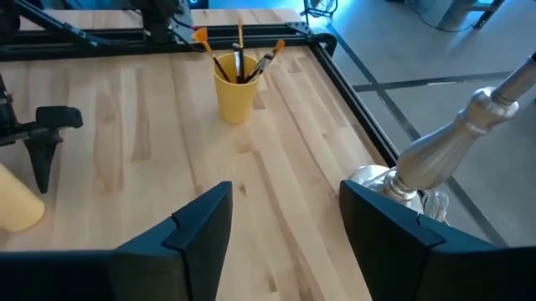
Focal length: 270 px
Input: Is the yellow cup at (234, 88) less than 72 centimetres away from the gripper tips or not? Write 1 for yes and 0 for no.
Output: 1
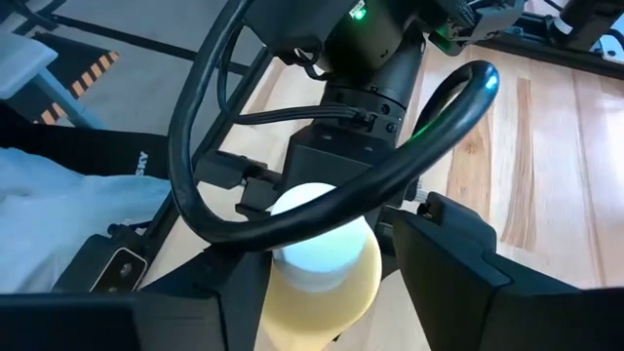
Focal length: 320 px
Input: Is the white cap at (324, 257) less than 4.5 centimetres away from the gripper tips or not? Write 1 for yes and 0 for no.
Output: 1
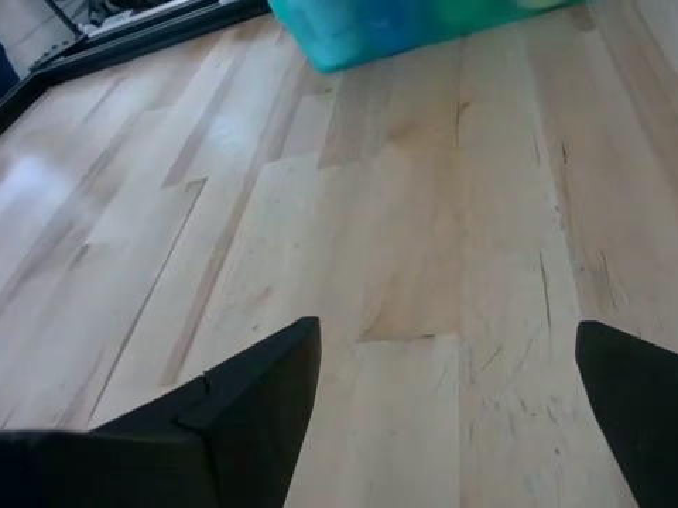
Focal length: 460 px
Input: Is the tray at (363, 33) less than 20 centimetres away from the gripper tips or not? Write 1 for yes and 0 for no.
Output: 0
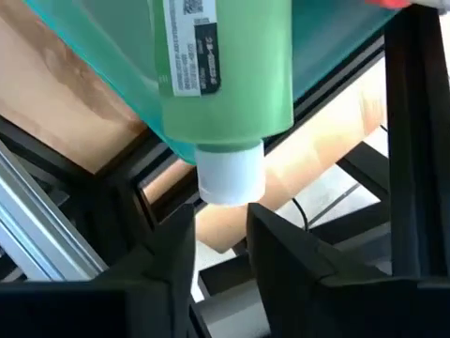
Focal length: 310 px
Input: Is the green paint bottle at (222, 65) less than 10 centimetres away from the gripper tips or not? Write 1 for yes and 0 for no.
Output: 1
